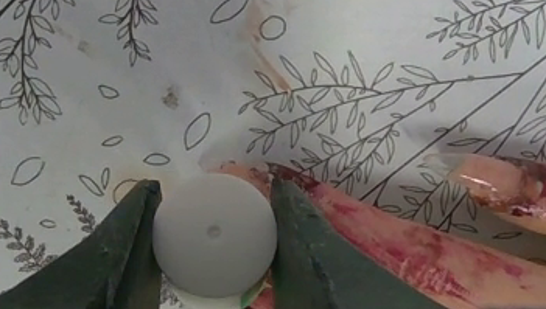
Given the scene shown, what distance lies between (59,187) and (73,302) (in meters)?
0.095

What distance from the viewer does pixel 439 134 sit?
0.173 meters

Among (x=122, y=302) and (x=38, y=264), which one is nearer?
(x=122, y=302)

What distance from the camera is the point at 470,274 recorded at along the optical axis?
152 mm

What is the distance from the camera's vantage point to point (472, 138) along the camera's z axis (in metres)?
0.174

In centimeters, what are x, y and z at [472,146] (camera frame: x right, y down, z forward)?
(5.0, -0.2, 17.5)

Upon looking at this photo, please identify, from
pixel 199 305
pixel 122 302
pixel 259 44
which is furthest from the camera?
pixel 259 44

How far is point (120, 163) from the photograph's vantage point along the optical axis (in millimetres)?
170

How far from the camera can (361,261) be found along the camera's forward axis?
0.099 m

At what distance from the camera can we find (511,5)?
0.538ft

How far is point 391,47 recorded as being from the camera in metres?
0.165

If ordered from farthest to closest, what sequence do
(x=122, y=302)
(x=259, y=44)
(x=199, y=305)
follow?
1. (x=259, y=44)
2. (x=199, y=305)
3. (x=122, y=302)

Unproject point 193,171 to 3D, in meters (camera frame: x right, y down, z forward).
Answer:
(-0.021, 0.004, 0.172)

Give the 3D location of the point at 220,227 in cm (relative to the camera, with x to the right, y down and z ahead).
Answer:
(-1.0, 1.3, 12.5)

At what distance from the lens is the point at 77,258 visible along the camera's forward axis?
9.7 centimetres

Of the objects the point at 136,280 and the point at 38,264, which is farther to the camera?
the point at 38,264

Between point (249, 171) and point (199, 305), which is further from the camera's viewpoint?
point (249, 171)

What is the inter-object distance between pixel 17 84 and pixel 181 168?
46 millimetres

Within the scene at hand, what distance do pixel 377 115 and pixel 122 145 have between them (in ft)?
0.212

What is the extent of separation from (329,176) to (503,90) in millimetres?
48

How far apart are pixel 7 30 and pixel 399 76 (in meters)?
0.096

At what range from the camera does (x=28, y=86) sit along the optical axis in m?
0.162
